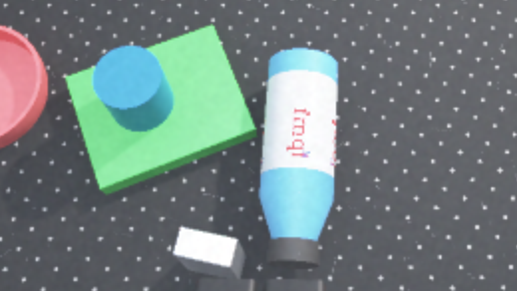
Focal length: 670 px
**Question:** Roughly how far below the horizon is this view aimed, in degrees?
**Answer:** 70

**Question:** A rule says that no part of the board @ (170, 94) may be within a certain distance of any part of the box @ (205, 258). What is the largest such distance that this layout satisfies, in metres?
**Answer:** 0.052

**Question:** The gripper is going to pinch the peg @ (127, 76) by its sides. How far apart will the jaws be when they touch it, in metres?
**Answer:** 0.041

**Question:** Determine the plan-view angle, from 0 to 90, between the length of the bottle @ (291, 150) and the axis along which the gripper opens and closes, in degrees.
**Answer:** 88

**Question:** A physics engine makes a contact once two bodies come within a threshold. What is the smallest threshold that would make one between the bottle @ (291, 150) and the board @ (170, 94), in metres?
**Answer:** 0.008

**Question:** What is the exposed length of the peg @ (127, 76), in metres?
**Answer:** 0.039

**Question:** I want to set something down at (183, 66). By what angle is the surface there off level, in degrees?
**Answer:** 0

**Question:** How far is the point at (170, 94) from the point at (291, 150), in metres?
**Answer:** 0.090

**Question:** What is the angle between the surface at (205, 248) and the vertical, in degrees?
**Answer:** 89

